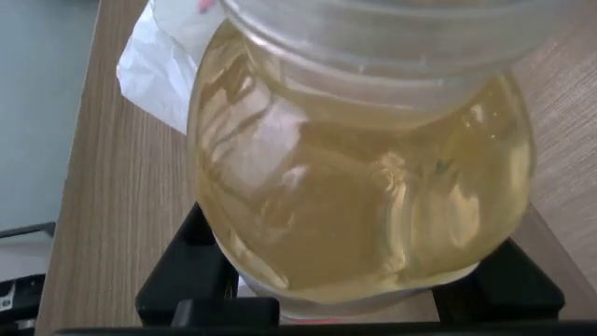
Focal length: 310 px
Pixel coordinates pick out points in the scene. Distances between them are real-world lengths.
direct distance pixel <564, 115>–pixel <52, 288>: 45.0 centimeters
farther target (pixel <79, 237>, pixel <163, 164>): Pixel <163, 164>
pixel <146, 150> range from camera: 27.7 centimeters
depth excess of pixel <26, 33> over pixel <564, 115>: 99.1 centimeters
